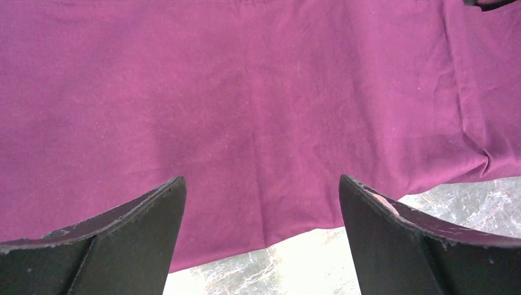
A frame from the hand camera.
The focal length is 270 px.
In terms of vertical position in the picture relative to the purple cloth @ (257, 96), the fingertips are further down.
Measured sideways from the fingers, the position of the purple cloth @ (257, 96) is 0.5 centimeters left.
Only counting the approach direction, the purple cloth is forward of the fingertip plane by 17.0 centimeters.
